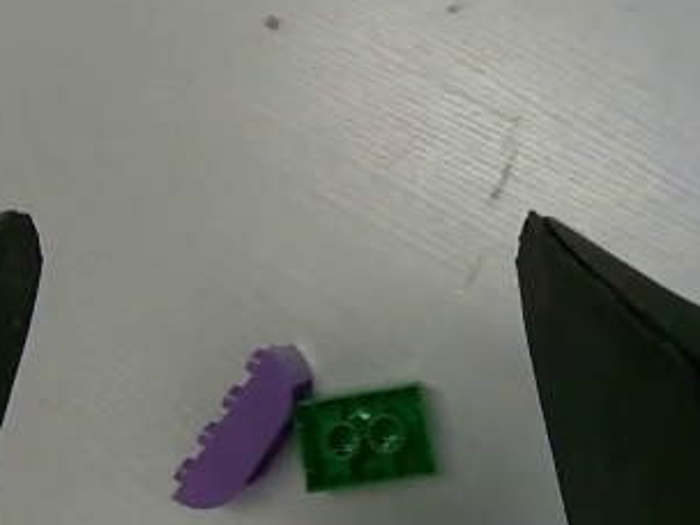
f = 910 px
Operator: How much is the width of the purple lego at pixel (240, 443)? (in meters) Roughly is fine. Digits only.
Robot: 0.02
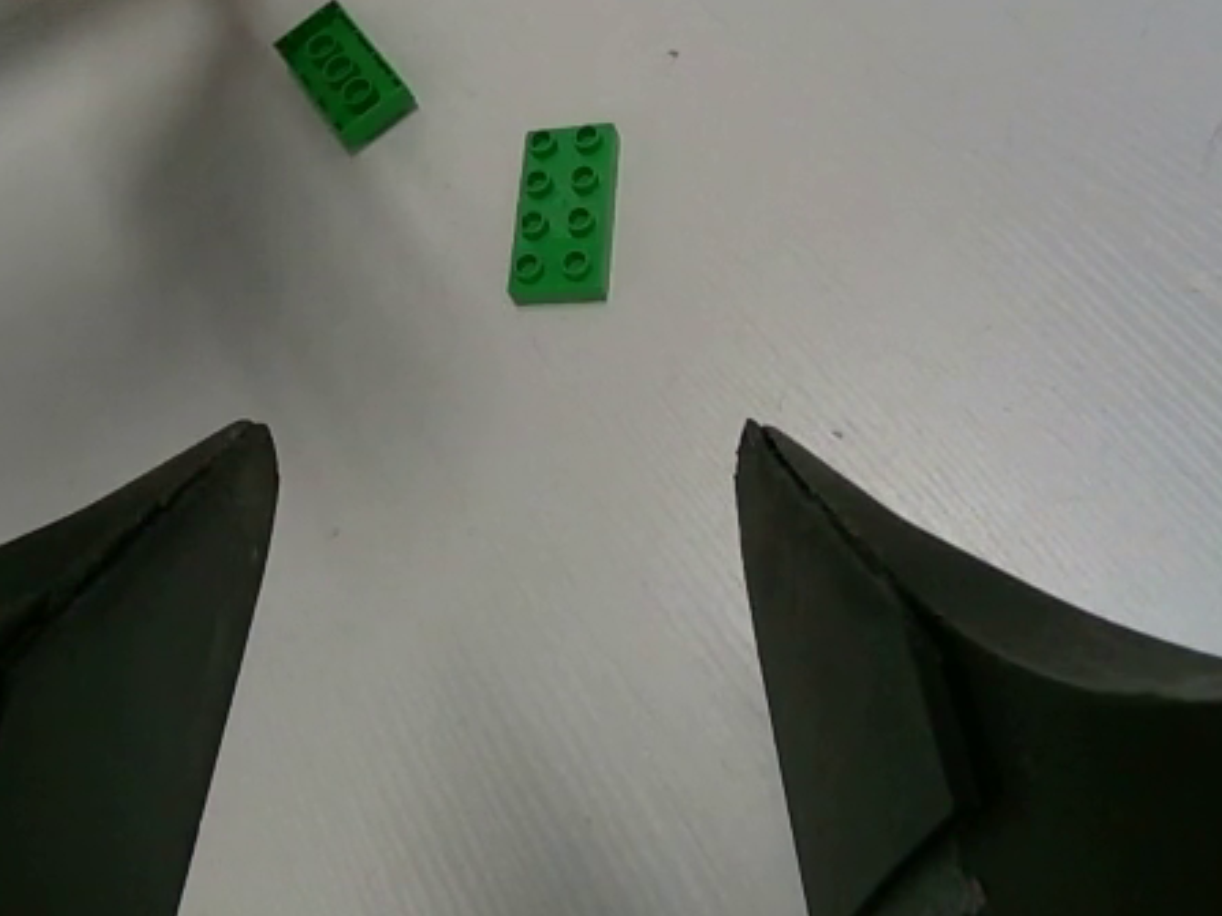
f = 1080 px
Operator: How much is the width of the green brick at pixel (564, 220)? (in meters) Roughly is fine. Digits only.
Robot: 0.03
